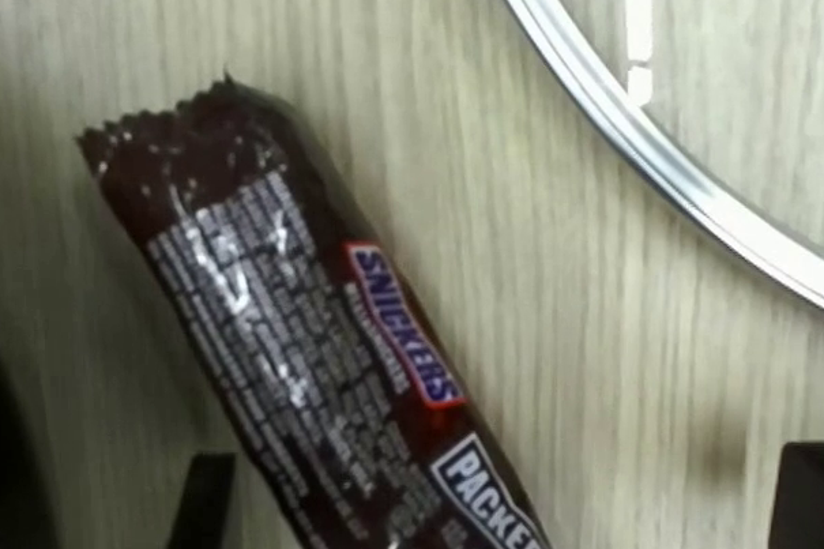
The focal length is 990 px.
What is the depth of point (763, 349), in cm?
17.2
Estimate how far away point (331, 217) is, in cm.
15.4
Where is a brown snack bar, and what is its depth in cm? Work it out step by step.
Location: (362, 432)
Opposite edges: (257, 464), (444, 359)
Size in pixels = sqrt((444 - 257)^2 + (464 - 359)^2) = 214 px
True size: about 3.5 cm
Depth = focal length * true size / size in pixels = 990 * 3.5 / 214 = 16.2 cm
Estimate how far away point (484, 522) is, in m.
0.16
